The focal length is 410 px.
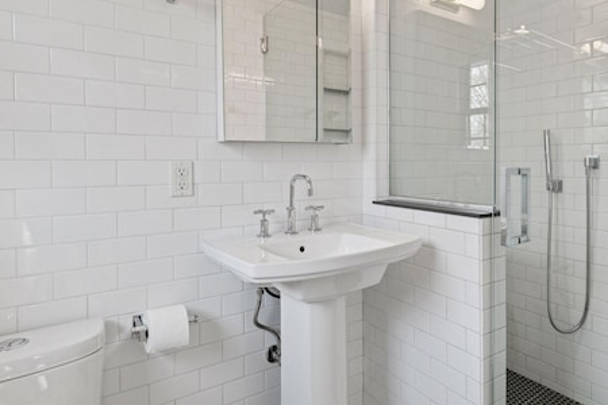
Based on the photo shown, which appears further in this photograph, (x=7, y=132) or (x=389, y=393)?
(x=389, y=393)

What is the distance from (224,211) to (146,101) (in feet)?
1.62

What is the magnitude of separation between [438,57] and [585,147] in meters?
0.80

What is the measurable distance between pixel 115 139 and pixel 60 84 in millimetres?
228

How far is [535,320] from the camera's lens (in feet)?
5.61

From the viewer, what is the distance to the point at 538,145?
5.54 ft

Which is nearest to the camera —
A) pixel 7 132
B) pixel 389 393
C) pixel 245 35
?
pixel 7 132

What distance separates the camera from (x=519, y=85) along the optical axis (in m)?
1.67

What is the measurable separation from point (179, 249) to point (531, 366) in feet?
4.88

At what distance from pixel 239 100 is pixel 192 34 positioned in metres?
0.29

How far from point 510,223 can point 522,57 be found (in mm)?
836

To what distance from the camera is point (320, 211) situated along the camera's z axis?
1882 millimetres

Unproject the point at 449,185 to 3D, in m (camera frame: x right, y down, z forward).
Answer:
(0.63, -0.07, 1.69)

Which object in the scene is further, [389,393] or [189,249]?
[389,393]

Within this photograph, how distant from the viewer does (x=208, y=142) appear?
1.60m

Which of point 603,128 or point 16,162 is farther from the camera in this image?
point 603,128

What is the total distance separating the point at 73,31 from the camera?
4.41 feet

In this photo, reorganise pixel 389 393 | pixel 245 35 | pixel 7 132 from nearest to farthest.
pixel 7 132
pixel 245 35
pixel 389 393

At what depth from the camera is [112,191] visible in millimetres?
1448

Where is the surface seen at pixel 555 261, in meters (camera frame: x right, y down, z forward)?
(1.14, 0.27, 1.76)

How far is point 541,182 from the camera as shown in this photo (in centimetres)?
170

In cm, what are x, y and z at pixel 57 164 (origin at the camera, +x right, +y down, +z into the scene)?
(-77, -13, 136)

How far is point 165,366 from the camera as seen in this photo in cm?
159
